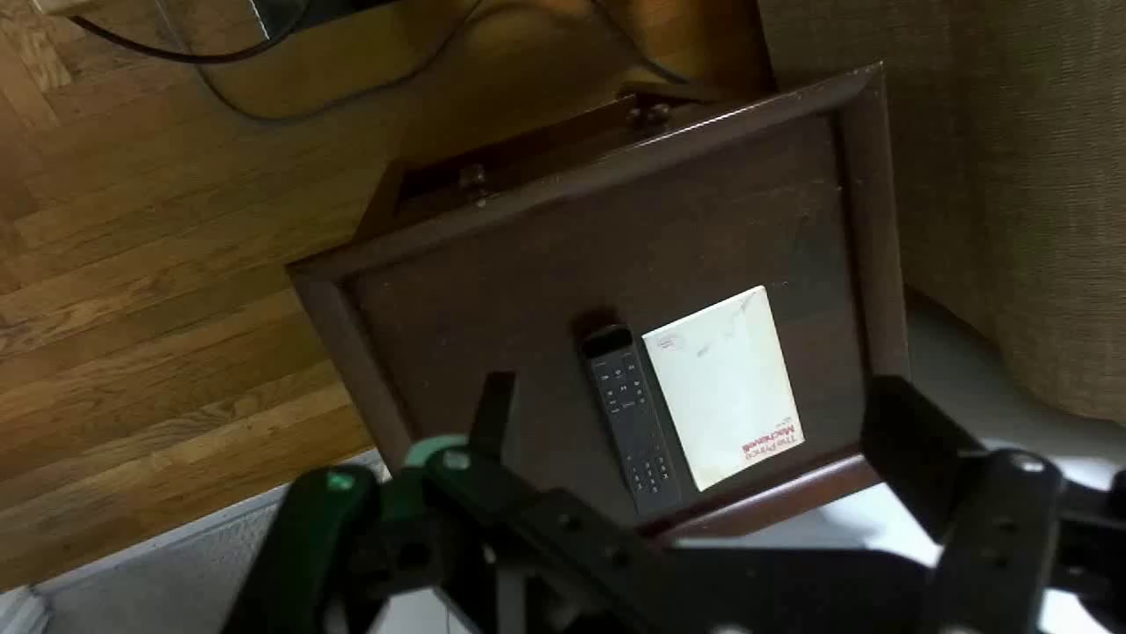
> Quick check: width of the white booklet in cm?
12.2
> Estimate depth: the white booklet. Use cm.
61.9
